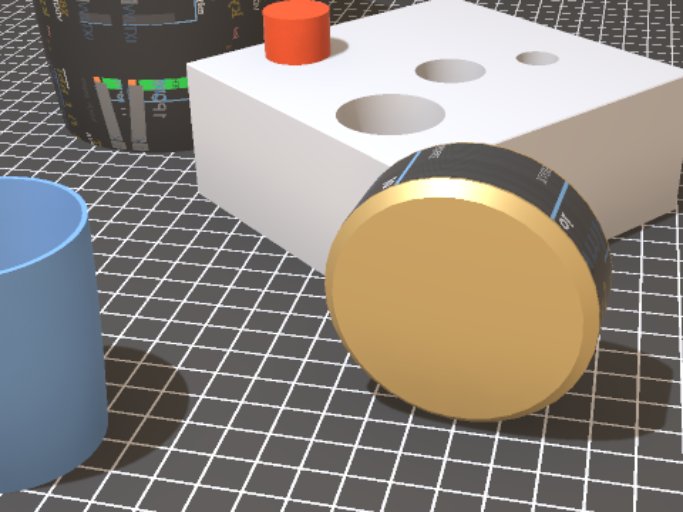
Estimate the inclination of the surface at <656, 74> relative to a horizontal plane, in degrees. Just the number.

0

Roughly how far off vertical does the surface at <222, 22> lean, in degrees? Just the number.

4

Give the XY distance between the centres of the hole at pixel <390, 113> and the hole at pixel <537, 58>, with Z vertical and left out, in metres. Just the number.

0.087

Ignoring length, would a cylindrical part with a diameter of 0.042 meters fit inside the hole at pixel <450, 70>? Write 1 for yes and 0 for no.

0

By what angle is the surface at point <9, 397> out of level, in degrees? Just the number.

87

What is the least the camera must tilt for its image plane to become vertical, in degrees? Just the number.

29

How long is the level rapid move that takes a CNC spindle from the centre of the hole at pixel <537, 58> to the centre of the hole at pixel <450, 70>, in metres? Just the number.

0.040

